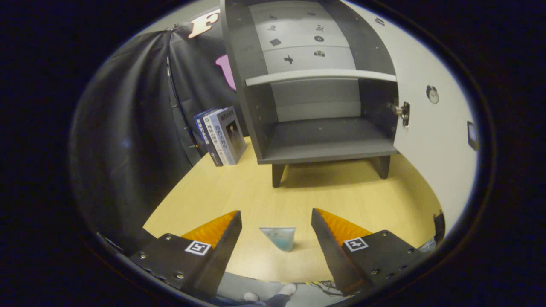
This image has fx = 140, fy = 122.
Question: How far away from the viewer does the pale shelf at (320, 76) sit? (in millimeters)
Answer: 215mm

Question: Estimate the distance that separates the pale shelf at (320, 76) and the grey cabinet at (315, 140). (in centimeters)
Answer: 19.6cm

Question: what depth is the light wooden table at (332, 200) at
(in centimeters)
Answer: 33.7cm

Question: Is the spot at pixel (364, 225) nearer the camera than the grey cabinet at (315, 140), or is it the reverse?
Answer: The spot at pixel (364, 225)

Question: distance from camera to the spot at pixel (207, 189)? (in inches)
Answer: 18.7in

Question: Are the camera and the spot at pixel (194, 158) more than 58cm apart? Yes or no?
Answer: Yes

